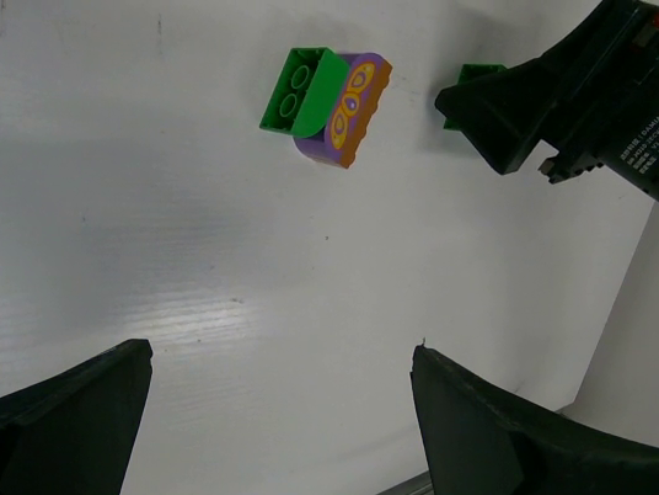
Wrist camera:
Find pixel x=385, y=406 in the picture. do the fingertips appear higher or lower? higher
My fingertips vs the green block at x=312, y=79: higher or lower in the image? lower
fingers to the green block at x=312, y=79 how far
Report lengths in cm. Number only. 16.5
